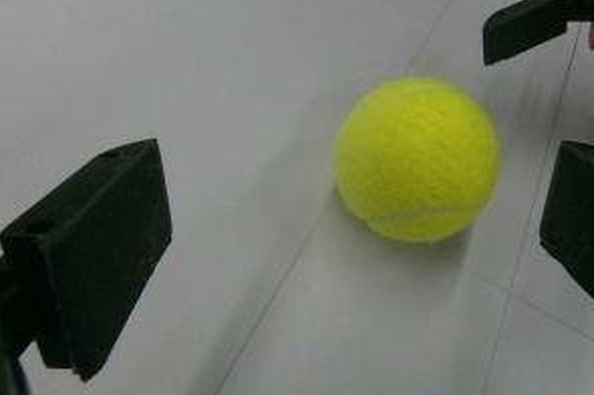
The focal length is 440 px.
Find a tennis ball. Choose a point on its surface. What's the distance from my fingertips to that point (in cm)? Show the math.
Where the fingertips would meet: at (347, 180), depth ≈ 10.8 cm
Tennis ball: at (415, 146), depth ≈ 15.3 cm
Ahead = object depth - fingertip depth = 15.3 - 10.8 = 4.5 cm
Right of the fingertips ≈ 2.6 cm
Down from the fingertips ≈ -1.4 cm
Distance = √(ahead² + right² + down²) = √(4.5² + 2.6² + (-1.4)²) = 5.4 cm
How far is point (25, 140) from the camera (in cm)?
18.5
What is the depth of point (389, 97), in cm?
16.4
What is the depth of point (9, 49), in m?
0.21
